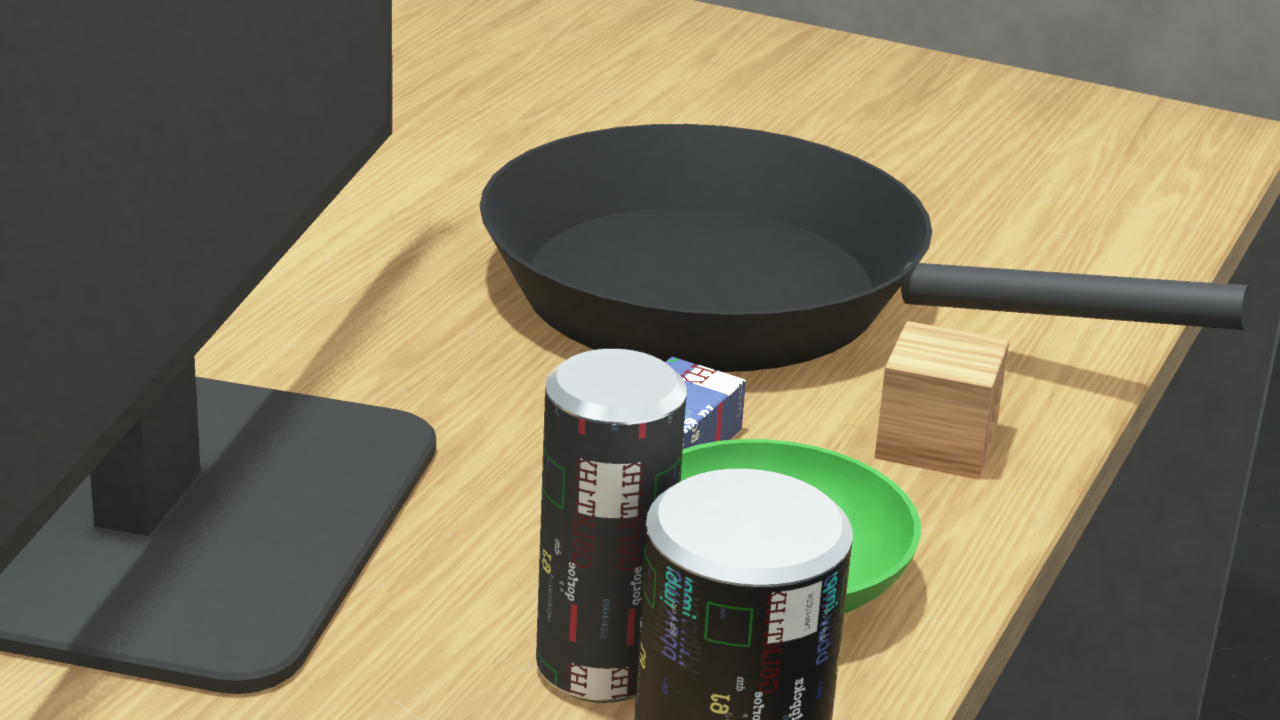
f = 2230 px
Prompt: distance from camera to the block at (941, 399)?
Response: Roughly 103.0 cm

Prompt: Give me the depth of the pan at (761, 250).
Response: Roughly 124.0 cm

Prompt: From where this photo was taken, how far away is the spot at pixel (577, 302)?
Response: Roughly 110.6 cm

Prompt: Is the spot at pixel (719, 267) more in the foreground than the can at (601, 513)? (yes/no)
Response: No

